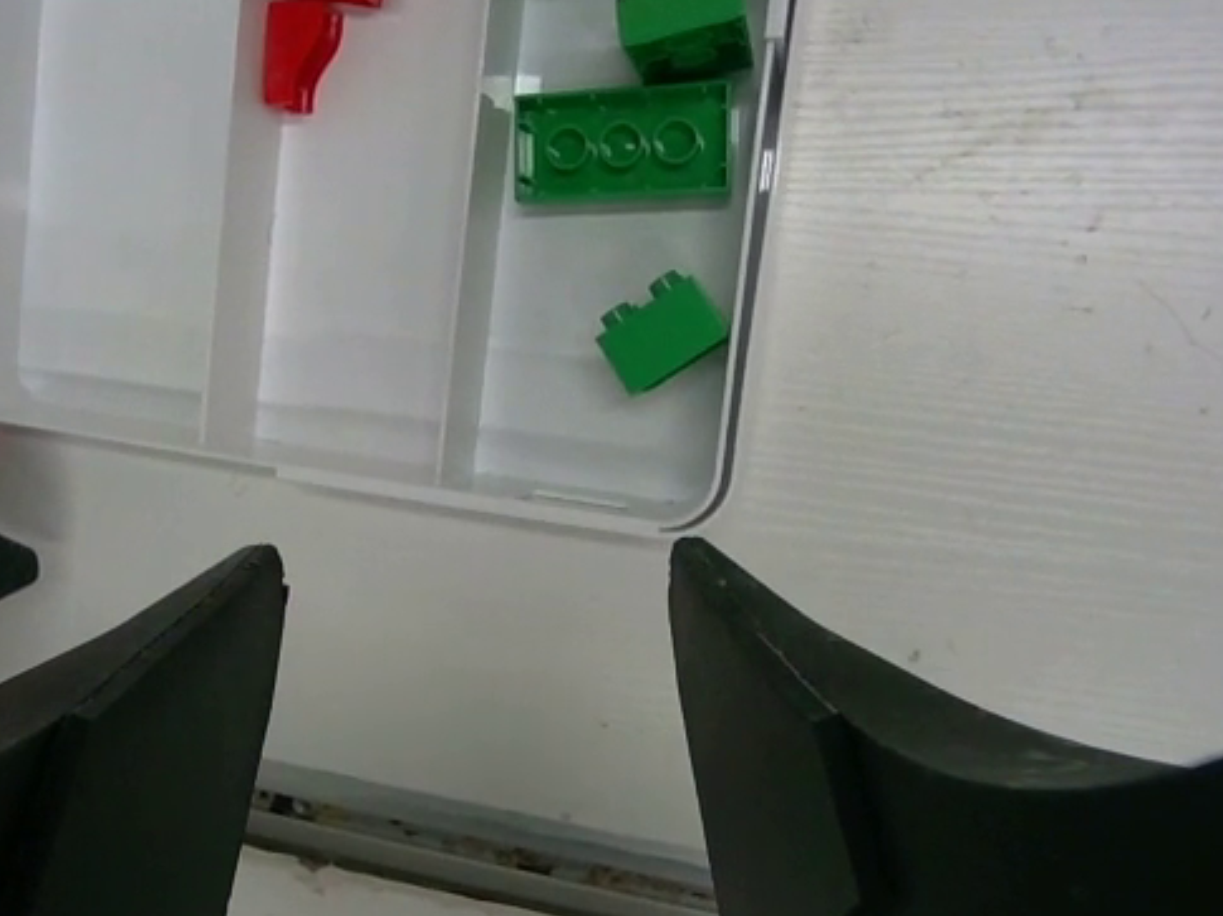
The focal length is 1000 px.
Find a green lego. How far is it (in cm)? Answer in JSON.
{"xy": [651, 339], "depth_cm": 27.2}
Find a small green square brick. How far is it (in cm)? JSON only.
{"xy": [682, 23], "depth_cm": 25.1}
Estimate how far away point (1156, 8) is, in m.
0.268
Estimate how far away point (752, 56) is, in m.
0.278
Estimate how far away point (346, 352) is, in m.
0.331
